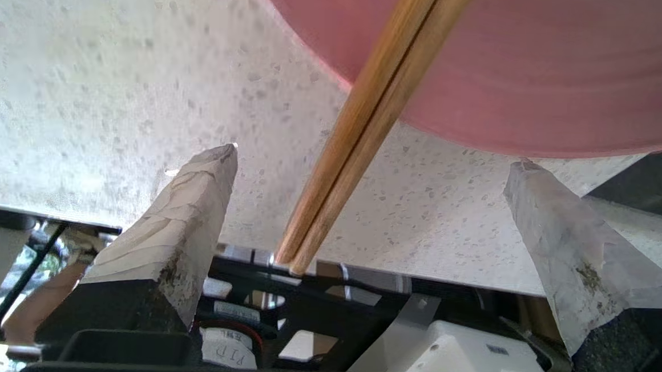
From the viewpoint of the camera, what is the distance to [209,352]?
0.918 ft

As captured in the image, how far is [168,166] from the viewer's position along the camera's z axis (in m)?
0.17

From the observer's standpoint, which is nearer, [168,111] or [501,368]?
[168,111]

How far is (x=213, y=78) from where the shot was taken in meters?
0.13

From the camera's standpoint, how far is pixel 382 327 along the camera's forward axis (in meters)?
0.38

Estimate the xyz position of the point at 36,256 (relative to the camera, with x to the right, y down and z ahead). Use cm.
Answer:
(-132.6, 31.7, 169.4)

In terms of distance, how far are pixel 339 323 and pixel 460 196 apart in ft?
0.75

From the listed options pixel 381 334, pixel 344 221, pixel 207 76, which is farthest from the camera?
pixel 381 334

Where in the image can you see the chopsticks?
[365, 122]

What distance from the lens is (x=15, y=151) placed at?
0.524 feet

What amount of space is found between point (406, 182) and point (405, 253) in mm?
72

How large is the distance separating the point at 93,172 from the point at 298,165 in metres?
0.09

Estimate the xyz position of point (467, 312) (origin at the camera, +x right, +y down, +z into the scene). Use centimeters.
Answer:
(17.1, 15.8, 46.3)

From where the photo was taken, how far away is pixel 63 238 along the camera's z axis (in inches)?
68.82

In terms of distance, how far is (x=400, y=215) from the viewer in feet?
0.66

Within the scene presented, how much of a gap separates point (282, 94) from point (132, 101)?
0.184 feet

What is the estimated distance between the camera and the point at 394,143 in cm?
15.8

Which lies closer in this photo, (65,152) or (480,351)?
(65,152)
